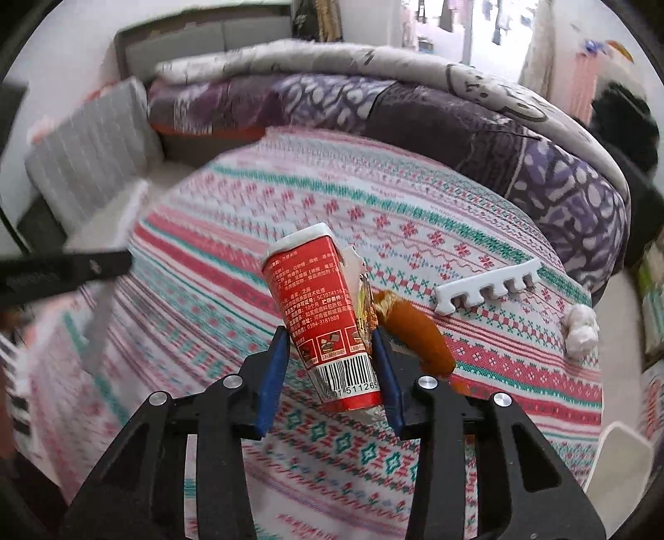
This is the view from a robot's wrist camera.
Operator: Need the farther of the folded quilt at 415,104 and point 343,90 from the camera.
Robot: I'd go with point 343,90.
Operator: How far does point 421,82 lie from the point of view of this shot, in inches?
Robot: 15.1 inches.
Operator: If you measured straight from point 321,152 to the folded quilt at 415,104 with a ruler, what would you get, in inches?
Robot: About 7.4 inches, straight-line.
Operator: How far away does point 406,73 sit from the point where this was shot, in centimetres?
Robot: Maybe 38.5 centimetres.
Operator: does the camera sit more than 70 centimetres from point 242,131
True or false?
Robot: False.
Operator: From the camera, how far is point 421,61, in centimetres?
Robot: Close to 36.3 centimetres.
